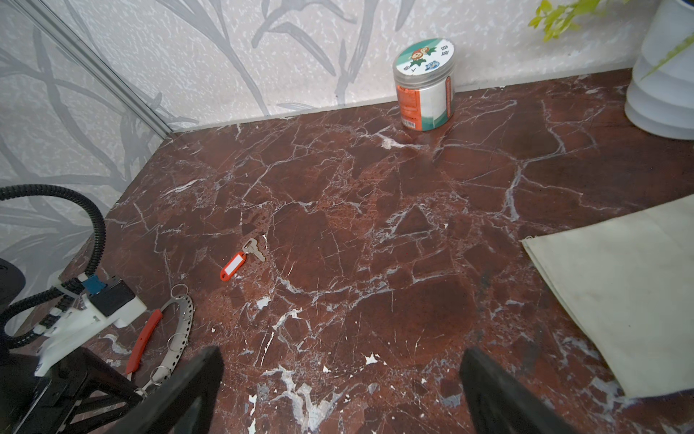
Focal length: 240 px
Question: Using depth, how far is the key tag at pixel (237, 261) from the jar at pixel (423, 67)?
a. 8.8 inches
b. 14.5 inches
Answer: b

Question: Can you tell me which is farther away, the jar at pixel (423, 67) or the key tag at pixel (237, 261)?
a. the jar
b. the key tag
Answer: b

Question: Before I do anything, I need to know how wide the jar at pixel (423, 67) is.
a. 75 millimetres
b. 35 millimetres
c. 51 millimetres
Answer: a

